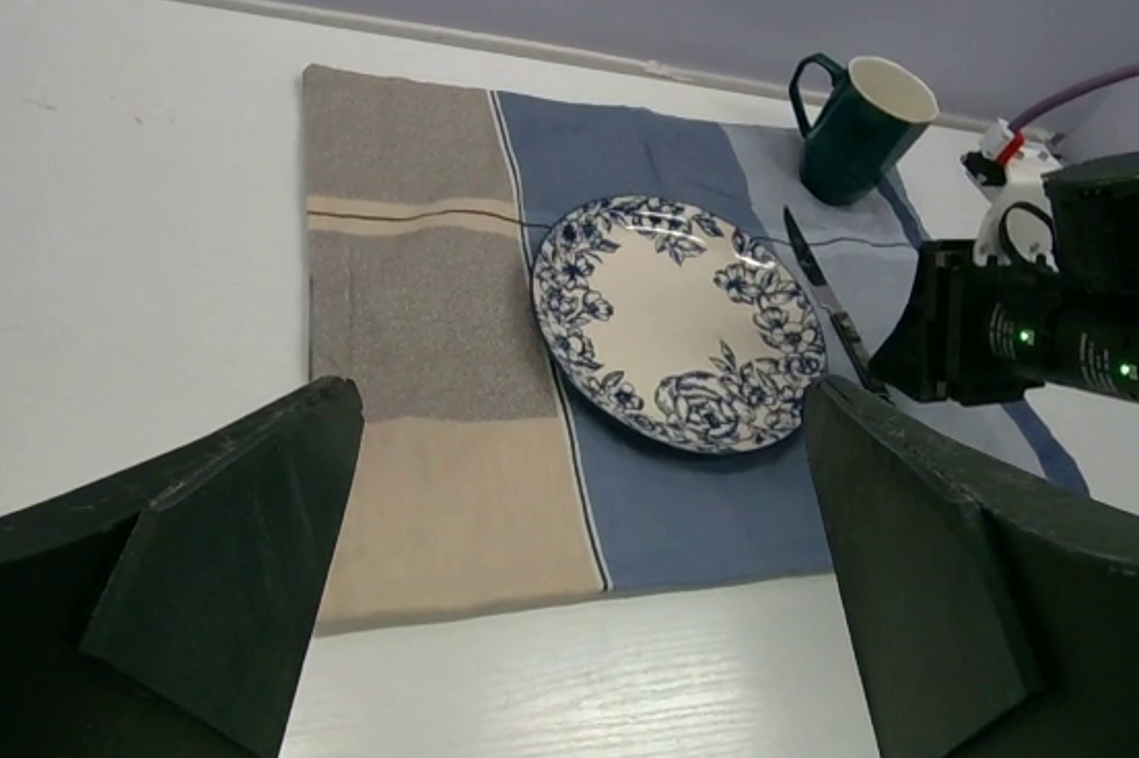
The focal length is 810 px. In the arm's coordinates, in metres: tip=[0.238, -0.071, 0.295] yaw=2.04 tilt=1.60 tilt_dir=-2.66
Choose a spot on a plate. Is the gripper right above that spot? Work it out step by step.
Plate: at (670, 314)
Going straight down, the gripper lands at: (397, 739)
Offset right in the picture ≈ 0.141 m
Offset up in the picture ≈ 0.276 m
Picture right, in the arm's axes = (cos(yaw), sin(yaw)) = (cos(2.04), sin(2.04)) = (-0.452, 0.892)
Picture up, in the arm's axes = (-sin(yaw), cos(yaw)) = (-0.892, -0.452)
Move = offset right × picture right + offset up × picture up = 0.141 × (-0.452, 0.892) + 0.276 × (-0.892, -0.452) = (-0.310, 0.001) m
Goal = tip + move = (0.238, -0.071) + (-0.310, 0.001) = (-0.072, -0.070) m
Length of the move = √((-0.310)² + 0.001²) = 0.310 m
Lined up (within 0.02 m)? 0.310 ≥ 0.02, so no
